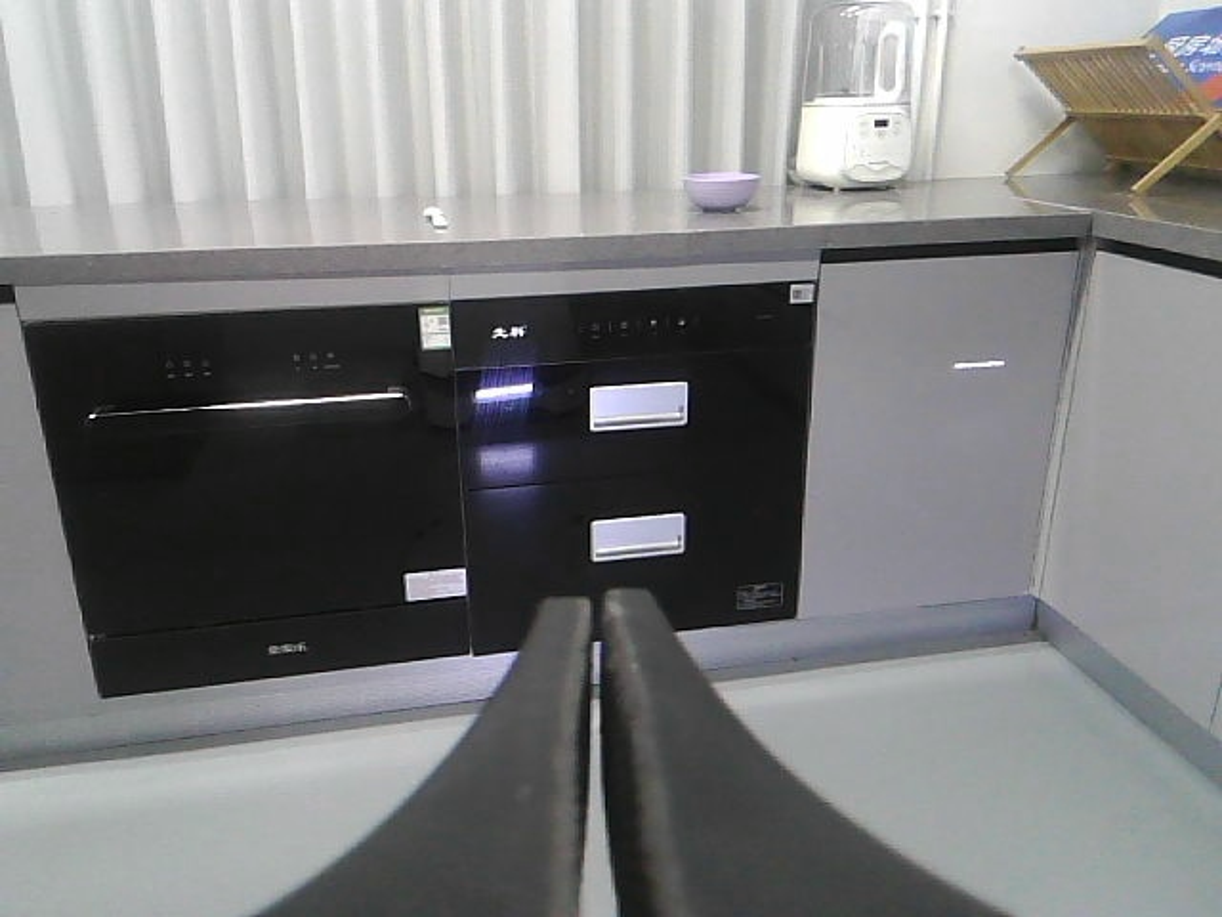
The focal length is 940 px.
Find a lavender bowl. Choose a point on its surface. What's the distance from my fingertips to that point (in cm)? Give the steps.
Where the fingertips would meet: at (592, 651), depth ~ 12.0 cm
Lavender bowl: at (722, 191), depth ~ 158.2 cm
Forward = object depth - fingertip depth = 158.2 - 12.0 = 146.2 cm
Right of the fingertips ~ 22.0 cm
Down from the fingertips ~ -40.6 cm
Distance = sqrt(forward**2 + right**2 + down**2) = sqrt(146.2**2 + 22.0**2 + (-40.6)**2) = 153.3 cm
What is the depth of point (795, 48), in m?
1.976
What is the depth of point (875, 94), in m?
1.884
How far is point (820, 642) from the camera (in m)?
1.741
